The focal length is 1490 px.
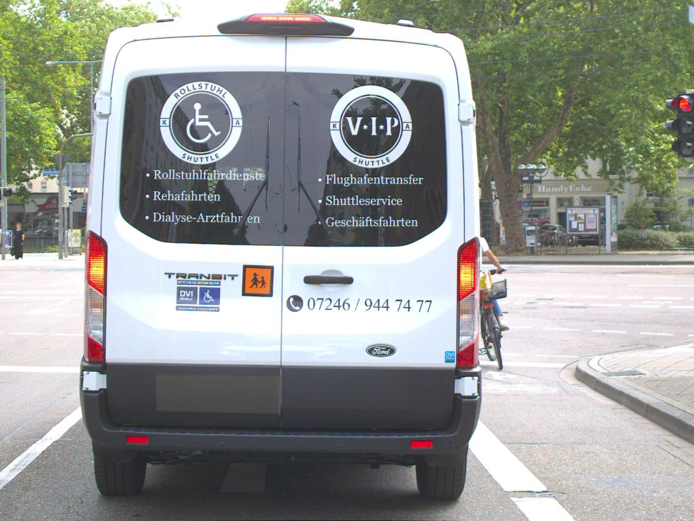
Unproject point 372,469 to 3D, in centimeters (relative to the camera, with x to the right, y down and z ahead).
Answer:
(14, 114, 820)

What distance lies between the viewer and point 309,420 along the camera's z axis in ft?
23.3

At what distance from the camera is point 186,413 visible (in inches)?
277

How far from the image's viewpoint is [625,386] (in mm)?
13484

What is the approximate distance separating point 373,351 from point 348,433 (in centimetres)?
41

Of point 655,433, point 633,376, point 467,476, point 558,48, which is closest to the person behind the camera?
point 467,476

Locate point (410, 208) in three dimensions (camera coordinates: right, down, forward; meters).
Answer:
(0.30, -0.25, 7.15)

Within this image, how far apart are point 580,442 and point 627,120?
61.0 metres

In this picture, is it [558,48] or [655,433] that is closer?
[655,433]

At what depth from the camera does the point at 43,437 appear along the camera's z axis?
10.5 meters

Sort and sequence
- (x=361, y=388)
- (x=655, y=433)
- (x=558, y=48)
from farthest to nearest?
(x=558, y=48) > (x=655, y=433) > (x=361, y=388)

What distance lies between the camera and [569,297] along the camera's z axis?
1120 inches

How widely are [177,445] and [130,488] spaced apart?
991mm

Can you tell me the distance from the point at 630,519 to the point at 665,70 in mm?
51046

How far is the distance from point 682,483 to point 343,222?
10.2ft

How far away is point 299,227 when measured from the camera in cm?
706

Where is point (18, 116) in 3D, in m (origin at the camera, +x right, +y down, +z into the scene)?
(-16.91, -7.36, 76.08)

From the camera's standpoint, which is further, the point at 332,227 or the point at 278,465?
the point at 278,465

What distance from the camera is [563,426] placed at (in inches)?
452

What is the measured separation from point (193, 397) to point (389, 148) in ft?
4.98

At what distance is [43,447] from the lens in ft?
32.9

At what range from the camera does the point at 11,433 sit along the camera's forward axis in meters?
10.9

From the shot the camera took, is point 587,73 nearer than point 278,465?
No
